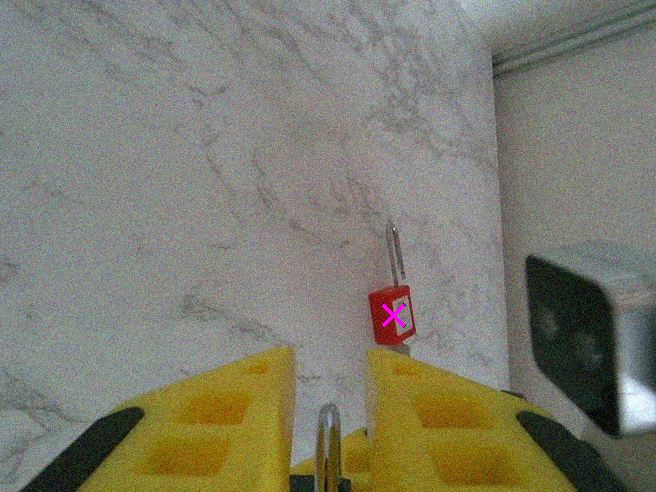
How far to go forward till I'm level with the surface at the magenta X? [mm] Roughly 199 mm.
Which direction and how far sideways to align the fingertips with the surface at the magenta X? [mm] 52 mm to the right.
